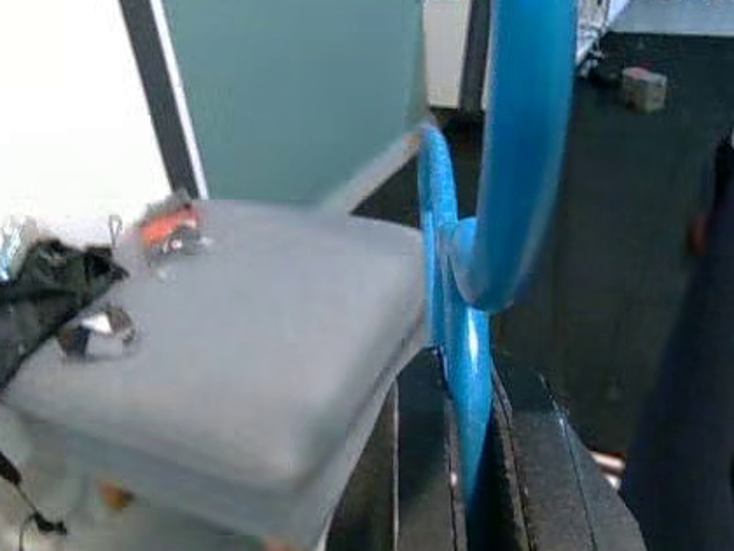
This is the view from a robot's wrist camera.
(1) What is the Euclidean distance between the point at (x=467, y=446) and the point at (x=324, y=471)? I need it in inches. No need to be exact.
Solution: 33 in.
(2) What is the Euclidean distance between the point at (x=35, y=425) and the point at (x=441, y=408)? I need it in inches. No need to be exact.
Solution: 37 in.
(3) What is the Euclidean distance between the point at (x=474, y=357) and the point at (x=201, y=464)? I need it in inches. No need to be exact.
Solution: 31 in.
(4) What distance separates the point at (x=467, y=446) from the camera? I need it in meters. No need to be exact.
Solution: 0.08 m.
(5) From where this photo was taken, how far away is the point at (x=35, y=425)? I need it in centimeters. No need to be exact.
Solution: 90 cm.
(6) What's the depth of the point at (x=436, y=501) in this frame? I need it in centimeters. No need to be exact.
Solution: 7 cm.
